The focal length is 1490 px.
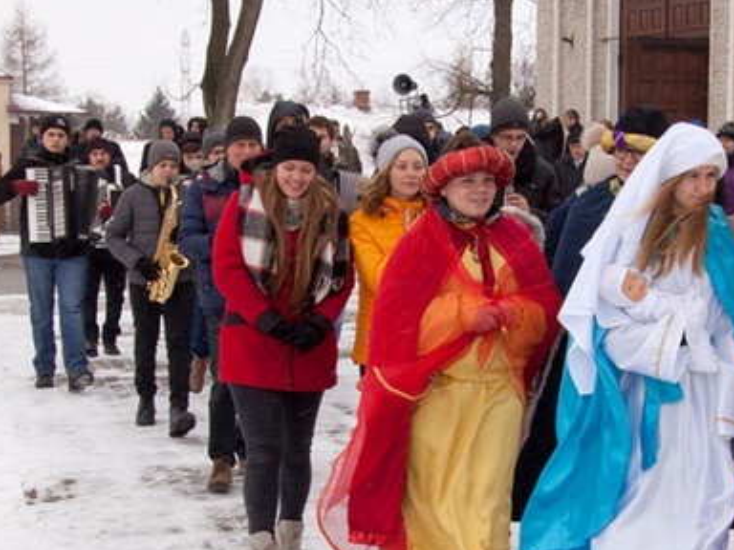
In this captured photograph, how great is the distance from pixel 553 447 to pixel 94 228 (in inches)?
246

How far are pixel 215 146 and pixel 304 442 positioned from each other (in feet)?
11.7

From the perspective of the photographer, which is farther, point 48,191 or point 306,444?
point 48,191

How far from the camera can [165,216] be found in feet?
31.0

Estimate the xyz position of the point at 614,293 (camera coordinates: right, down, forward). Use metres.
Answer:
(0.76, 0.05, 4.54)

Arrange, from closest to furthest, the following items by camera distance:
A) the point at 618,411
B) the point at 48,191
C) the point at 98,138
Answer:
the point at 618,411, the point at 48,191, the point at 98,138

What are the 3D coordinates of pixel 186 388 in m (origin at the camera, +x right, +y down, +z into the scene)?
(-1.07, 0.68, 8.98)

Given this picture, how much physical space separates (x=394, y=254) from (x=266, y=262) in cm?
86

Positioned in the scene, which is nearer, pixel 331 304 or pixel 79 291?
pixel 331 304

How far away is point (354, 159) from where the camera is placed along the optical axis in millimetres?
18914

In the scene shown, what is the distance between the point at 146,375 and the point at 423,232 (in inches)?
175

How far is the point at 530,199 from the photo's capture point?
33.6 feet

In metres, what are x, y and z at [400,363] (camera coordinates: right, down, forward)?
(0.12, 0.31, 5.19)

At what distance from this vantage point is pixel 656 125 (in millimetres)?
5452

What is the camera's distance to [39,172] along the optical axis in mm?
10723

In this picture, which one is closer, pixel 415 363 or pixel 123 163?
pixel 415 363

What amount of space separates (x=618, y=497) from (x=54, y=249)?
688 cm

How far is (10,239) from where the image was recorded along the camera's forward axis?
28778mm

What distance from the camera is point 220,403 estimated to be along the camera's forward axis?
297 inches

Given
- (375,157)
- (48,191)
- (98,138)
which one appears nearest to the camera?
(375,157)

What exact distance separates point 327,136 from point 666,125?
16.2 ft

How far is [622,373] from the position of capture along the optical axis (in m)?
4.58

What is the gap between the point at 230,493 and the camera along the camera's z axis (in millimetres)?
7554
